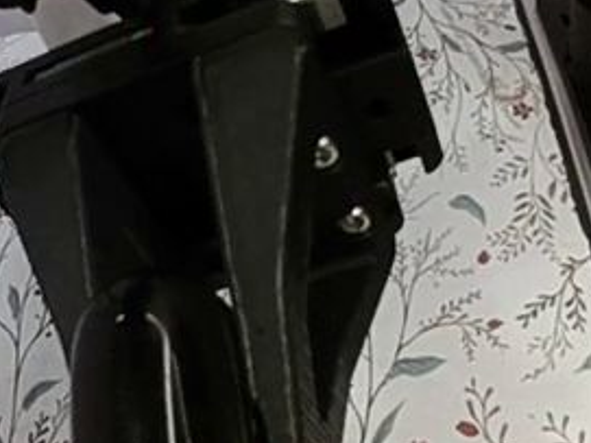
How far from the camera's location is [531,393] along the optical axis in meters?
0.347

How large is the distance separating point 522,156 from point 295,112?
354 millimetres

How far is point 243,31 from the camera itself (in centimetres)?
13.7

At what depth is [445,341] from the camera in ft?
1.236

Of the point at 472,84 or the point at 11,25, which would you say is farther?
the point at 11,25

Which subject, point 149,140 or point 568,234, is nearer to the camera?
point 149,140

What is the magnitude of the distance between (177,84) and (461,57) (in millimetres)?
417

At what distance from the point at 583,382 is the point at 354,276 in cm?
24.1

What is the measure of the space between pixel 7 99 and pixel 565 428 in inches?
11.42

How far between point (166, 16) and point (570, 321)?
0.960 feet

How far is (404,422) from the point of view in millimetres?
352

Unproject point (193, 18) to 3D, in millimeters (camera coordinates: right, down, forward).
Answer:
(-22, -42, 151)

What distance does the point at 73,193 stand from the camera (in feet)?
0.431

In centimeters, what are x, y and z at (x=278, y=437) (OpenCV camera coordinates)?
(-0.2, 3.2, 10.6)

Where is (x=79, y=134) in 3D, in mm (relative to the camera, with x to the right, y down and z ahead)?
(-42, -16, 139)

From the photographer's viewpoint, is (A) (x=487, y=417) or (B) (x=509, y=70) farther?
(B) (x=509, y=70)

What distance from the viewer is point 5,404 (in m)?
0.394

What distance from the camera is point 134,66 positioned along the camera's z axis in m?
0.141

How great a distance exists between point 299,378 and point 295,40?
5.9 cm

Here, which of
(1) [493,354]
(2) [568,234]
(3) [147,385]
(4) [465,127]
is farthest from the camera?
(4) [465,127]

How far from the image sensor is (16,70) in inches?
6.26

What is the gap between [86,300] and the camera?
0.121m

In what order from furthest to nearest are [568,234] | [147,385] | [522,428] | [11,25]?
[11,25] > [568,234] > [522,428] > [147,385]
